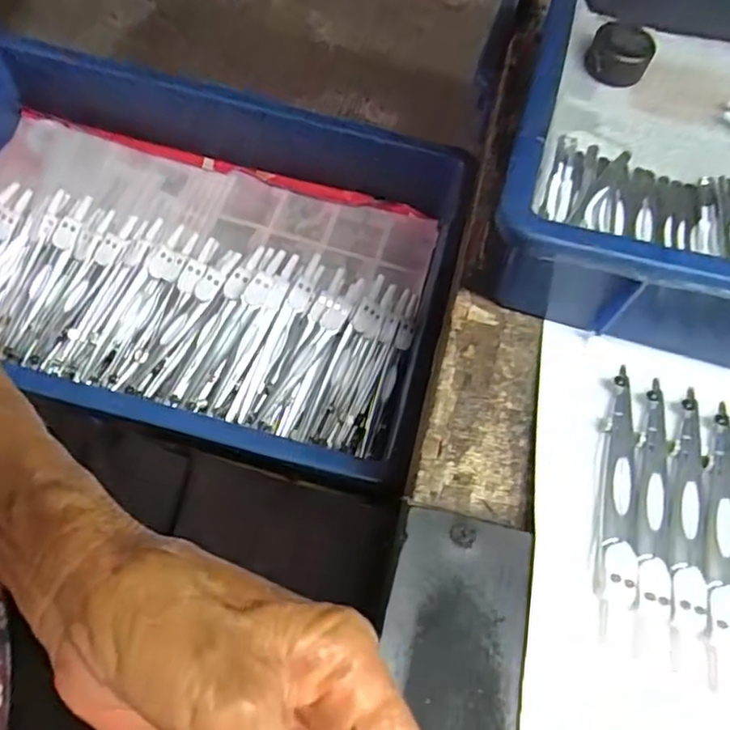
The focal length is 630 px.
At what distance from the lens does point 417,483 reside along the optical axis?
0.275m

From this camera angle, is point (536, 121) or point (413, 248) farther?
point (413, 248)

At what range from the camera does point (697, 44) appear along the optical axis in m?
0.424

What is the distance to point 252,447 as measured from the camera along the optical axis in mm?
379

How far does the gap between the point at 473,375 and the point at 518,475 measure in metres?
0.052

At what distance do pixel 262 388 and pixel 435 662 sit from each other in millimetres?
236

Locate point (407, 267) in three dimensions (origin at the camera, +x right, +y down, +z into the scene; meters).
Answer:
(0.036, -0.082, 0.531)

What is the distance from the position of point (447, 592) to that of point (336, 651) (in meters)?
0.084

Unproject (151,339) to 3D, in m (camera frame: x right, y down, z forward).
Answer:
(-0.149, -0.018, 0.439)

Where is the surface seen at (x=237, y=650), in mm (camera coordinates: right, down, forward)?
(-31, 69, 153)

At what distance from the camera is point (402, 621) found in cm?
23.5

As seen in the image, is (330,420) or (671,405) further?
(330,420)

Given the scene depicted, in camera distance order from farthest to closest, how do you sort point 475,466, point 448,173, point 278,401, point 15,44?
1. point 15,44
2. point 448,173
3. point 278,401
4. point 475,466

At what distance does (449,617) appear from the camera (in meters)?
0.239

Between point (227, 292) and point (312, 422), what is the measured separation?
0.349ft

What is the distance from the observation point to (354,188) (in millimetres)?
567

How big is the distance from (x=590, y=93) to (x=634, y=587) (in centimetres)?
29.3

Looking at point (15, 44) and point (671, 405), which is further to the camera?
point (15, 44)

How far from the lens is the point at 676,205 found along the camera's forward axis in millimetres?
346

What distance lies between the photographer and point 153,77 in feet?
1.751

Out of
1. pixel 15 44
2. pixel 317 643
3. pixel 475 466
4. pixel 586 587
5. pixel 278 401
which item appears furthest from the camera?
pixel 15 44

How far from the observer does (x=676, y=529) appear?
27.1 cm

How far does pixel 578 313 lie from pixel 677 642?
0.482 ft
